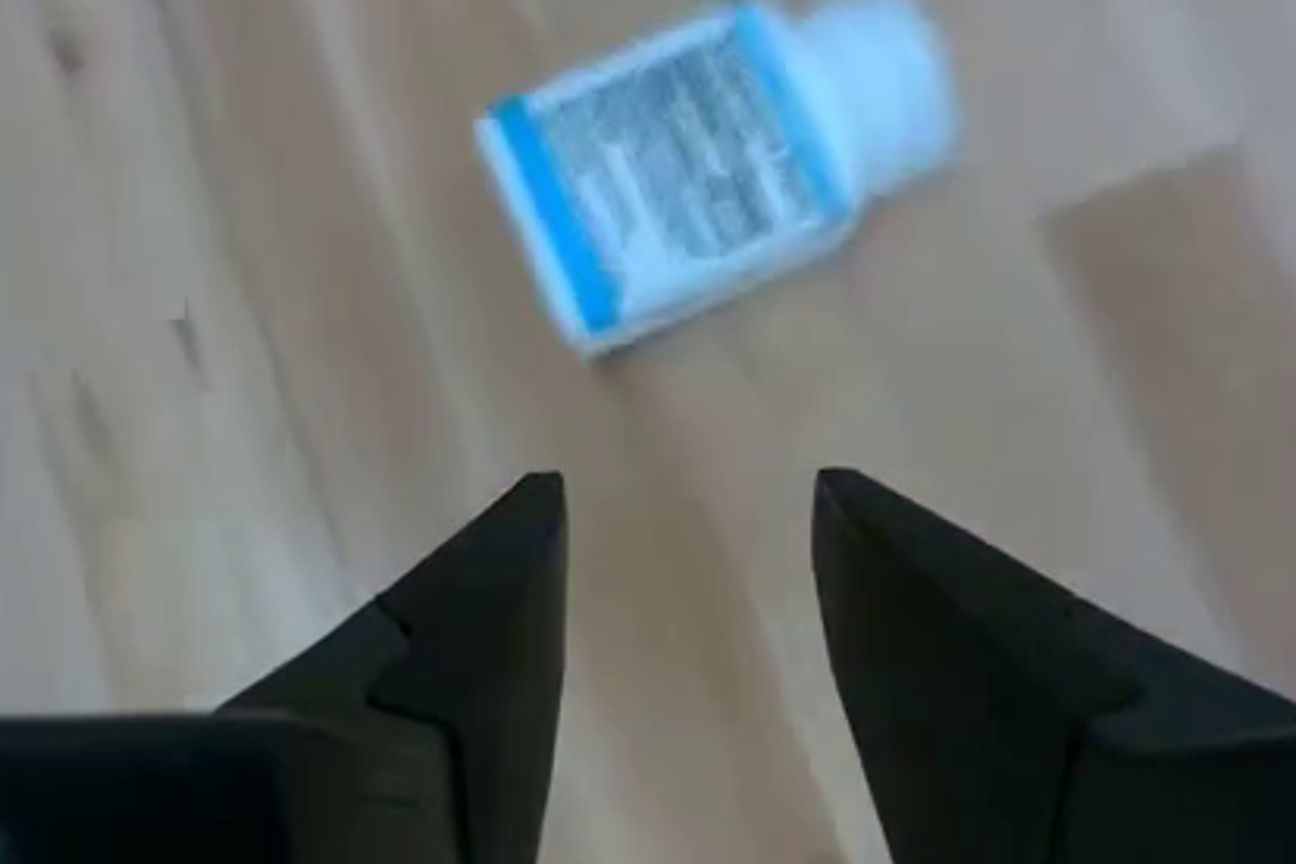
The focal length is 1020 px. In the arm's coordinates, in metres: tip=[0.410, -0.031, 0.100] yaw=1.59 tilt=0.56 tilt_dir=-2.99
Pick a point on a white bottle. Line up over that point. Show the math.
White bottle: at (693, 161)
Going straight down, the gripper lands at: (686, 537)
Error right in the picture ≈ 0.003 m
Error up in the picture ≈ 0.067 m
Picture right, in the arm's axes = (cos(yaw), sin(yaw)) = (cos(1.59), sin(1.59)) = (-0.019, 1.000)
Picture up, in the arm's axes = (-sin(yaw), cos(yaw)) = (-1.000, -0.019)
Move = error right × picture right + error up × picture up = 0.003 × (-0.019, 1.000) + 0.067 × (-1.000, -0.019) = (-0.067, 0.002) m
New position = tip + move = (0.410, -0.031) + (-0.067, 0.002) = (0.343, -0.029) m
Distance to move = √((-0.067)² + 0.002²) = 0.067 m
Lined up before moving (within 0.02 m)? 0.067 ≥ 0.02, so no
